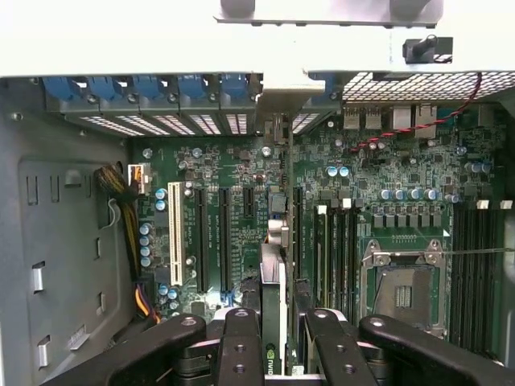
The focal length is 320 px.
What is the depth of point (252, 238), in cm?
27.4
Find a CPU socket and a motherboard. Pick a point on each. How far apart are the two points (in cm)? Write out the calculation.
CPU socket: pixel (402, 293), depth: about 28.0 cm
Motherboard: pixel (242, 173), depth: about 27.1 cm
Gap in the image plane: about 17.8 cm
Depth gap = 28.0 - 27.1 = 0.9 cm
Distance = sqrt(gap in the image plane^2 + depth gap^2) = sqrt(17.8^2 + 0.9^2) = 17.8 cm
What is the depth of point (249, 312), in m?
0.112
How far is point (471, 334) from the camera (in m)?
0.282
